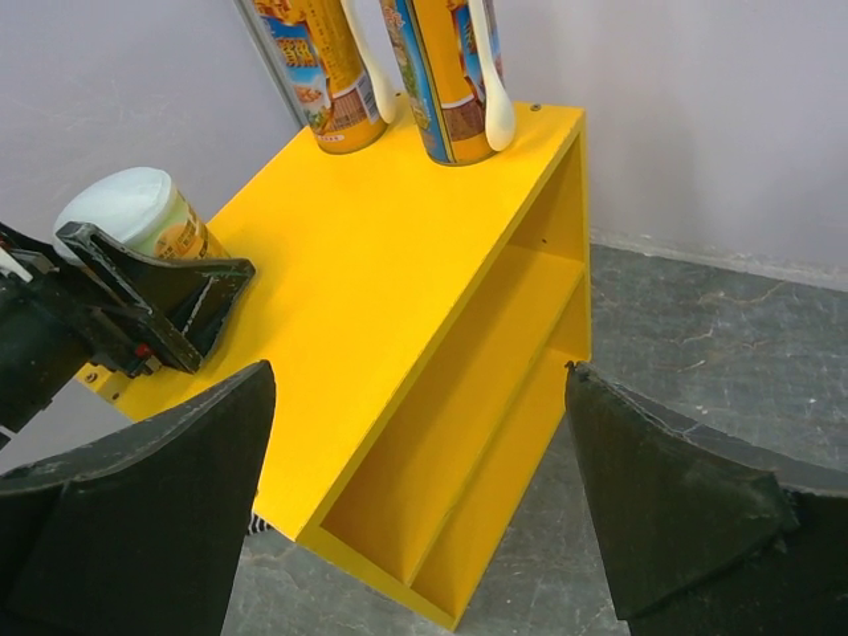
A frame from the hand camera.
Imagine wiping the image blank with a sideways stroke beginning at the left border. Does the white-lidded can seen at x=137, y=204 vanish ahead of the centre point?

Yes.

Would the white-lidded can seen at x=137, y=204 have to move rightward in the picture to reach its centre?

Yes.

